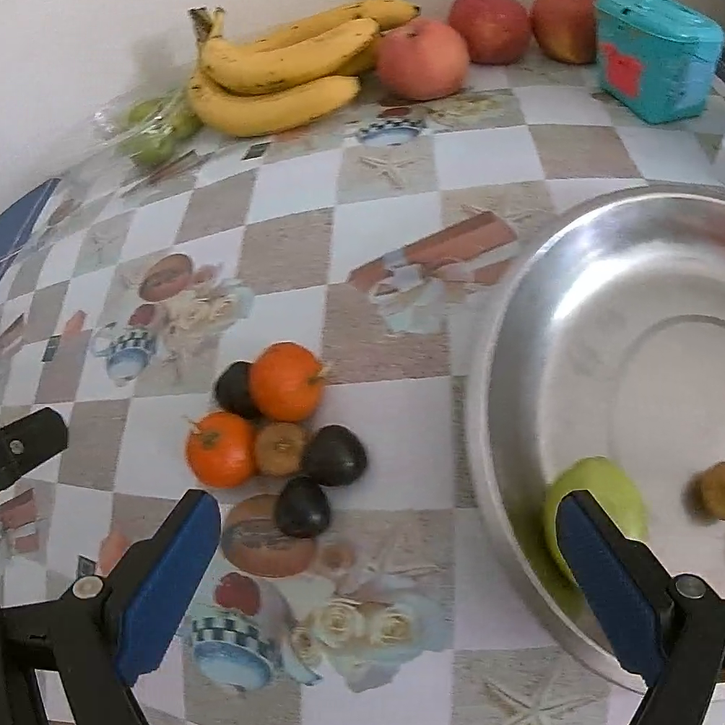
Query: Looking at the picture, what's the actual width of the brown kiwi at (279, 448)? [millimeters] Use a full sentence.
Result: The breadth of the brown kiwi at (279, 448) is about 22 mm.
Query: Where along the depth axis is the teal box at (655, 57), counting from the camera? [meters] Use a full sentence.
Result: The teal box at (655, 57) has a depth from the camera of 0.193 m.
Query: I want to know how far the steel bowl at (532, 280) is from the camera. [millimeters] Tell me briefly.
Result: The steel bowl at (532, 280) sits 183 mm from the camera.
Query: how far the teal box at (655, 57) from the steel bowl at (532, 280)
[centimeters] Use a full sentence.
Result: The steel bowl at (532, 280) lies at a distance from the teal box at (655, 57) of about 20.0 cm.
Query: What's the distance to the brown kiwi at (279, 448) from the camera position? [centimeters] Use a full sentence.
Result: The range from the camera to the brown kiwi at (279, 448) is 18.5 cm.
